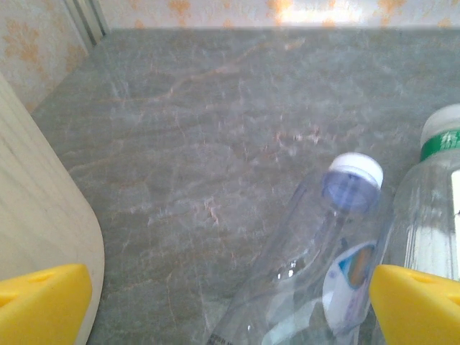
Is the green-banded bottle located at (438,187) less than 5 centimeters from the gripper's fingertips? (Y/N)
N
